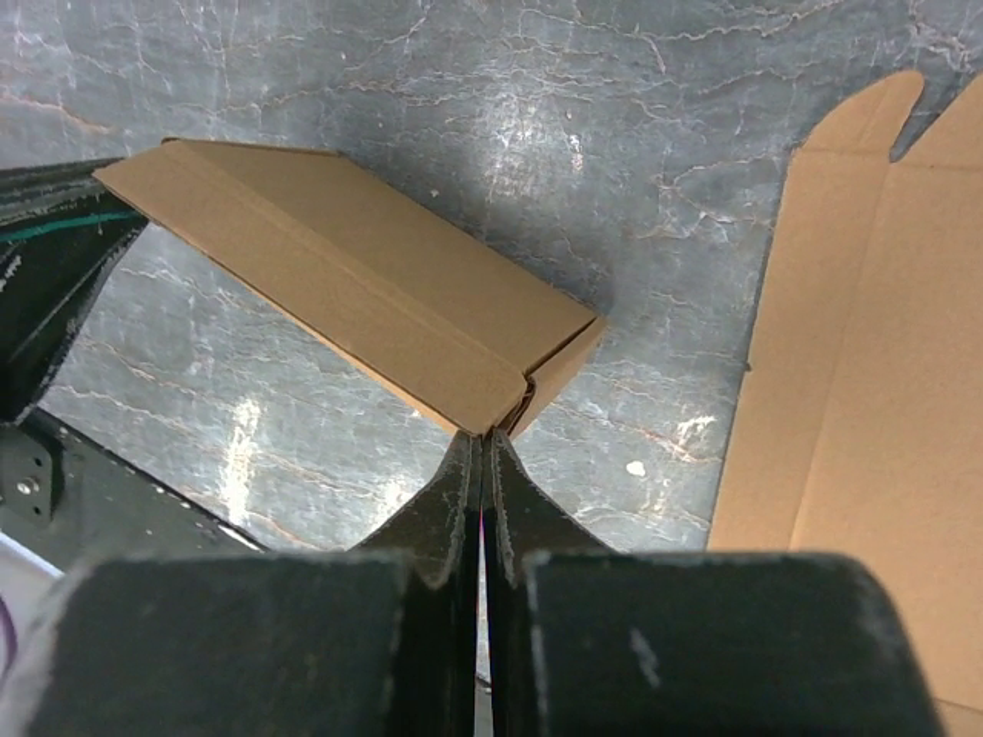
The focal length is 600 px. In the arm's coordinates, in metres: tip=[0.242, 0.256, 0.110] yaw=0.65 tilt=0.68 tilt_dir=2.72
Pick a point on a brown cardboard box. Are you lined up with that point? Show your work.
Brown cardboard box: at (476, 341)
Going straight down, the gripper lands at: (570, 347)
Offset right in the image ~ -0.006 m
Offset up in the image ~ 0.021 m
Image right, in the arm's axes = (cos(yaw), sin(yaw)) = (cos(0.65), sin(0.65)) = (0.796, 0.605)
Image up, in the arm's axes = (-sin(yaw), cos(yaw)) = (-0.605, 0.796)
Move = offset right * image right + offset up * image up = -0.006 * (0.796, 0.605) + 0.021 * (-0.605, 0.796) = (-0.017, 0.013) m
Goal = tip + move = (0.242, 0.256) + (-0.017, 0.013) = (0.225, 0.269) m
Length of the move = sqrt((-0.017)**2 + 0.013**2) = 0.021 m
Lined up (within 0.02 m)? 0.021 >= 0.02, so no
